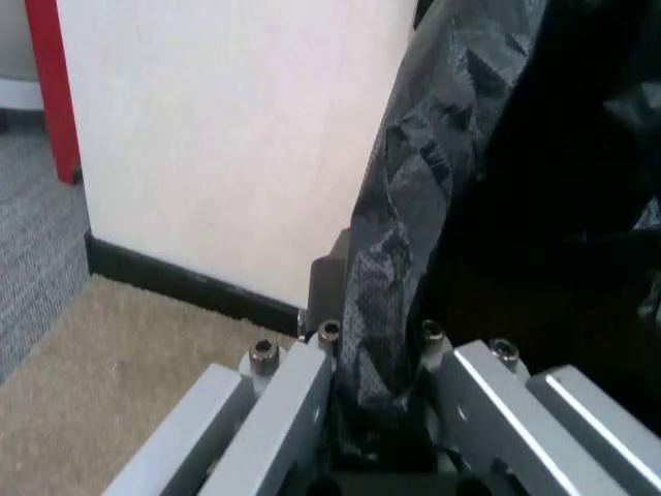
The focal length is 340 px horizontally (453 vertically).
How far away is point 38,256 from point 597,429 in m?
0.734

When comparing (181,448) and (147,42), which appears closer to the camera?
(181,448)

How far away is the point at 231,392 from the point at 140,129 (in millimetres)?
469

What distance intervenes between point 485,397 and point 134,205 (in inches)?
21.86

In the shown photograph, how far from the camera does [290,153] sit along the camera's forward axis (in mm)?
449

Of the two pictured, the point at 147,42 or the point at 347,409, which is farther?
the point at 147,42

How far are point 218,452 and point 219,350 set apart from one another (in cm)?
49.5

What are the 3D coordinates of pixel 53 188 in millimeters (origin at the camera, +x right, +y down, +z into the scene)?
(-560, -92, 668)

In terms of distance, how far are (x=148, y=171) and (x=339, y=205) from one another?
279 millimetres

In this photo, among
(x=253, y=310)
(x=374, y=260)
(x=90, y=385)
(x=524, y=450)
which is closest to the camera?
(x=524, y=450)

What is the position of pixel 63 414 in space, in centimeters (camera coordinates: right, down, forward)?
(-33.6, 15.6, 41.6)

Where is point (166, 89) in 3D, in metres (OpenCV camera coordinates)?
(-0.211, -0.154, 0.428)

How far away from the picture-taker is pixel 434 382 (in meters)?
0.092

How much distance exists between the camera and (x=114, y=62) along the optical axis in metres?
0.420

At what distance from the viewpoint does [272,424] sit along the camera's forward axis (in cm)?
6.9

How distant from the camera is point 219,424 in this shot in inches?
2.87

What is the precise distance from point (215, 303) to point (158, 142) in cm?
21.4

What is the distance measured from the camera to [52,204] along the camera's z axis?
641mm

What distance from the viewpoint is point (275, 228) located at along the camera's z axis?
503mm

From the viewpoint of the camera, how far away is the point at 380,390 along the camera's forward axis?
0.086 meters

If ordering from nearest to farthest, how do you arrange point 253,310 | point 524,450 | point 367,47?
point 524,450, point 367,47, point 253,310

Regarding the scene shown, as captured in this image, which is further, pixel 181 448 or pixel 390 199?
pixel 390 199

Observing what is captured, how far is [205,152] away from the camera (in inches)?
18.14
